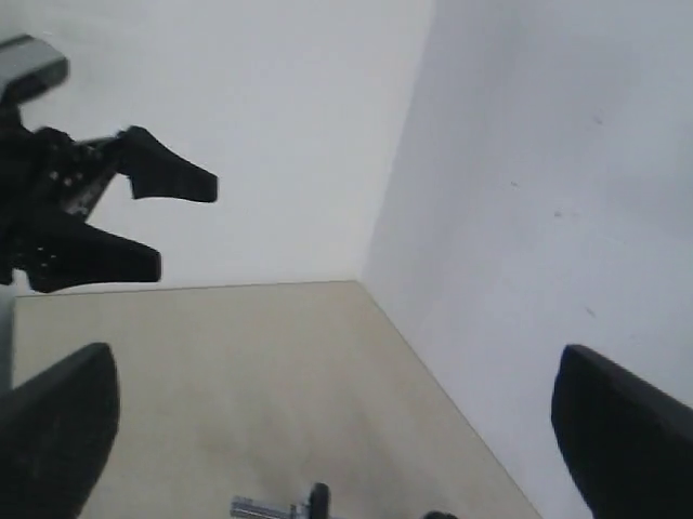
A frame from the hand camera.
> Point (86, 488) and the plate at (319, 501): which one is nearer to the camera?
point (86, 488)
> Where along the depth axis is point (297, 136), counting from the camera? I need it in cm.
102.8
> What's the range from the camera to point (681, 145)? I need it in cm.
63.5
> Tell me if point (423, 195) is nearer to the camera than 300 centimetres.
yes
